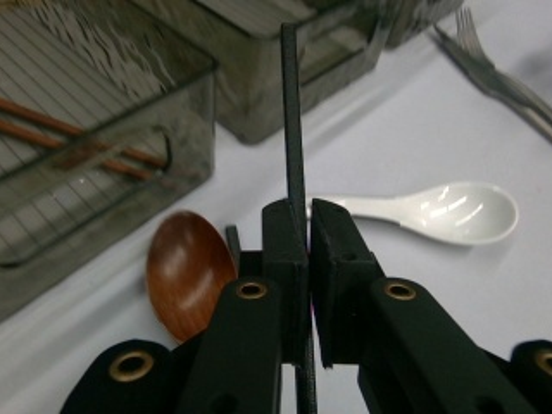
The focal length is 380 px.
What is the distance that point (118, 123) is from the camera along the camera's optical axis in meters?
0.141

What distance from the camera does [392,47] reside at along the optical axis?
334 millimetres

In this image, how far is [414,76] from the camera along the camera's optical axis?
31.5cm

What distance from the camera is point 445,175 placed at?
255 mm

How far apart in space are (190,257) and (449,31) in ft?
1.115

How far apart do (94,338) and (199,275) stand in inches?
2.14

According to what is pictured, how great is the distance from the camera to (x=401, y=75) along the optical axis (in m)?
0.314

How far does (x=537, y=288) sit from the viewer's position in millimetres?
214

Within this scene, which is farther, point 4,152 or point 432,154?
point 432,154

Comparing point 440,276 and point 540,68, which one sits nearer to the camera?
point 440,276

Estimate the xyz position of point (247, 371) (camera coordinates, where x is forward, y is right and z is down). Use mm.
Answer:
(52, -4, 23)

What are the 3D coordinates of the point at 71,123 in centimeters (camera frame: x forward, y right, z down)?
(23.5, -13.0, -5.3)

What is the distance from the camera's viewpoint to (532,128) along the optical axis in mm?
296

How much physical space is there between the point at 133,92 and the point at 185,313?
0.509 feet

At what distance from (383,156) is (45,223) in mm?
209

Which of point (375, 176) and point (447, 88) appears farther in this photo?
point (447, 88)

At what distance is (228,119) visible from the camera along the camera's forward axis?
24.2 centimetres
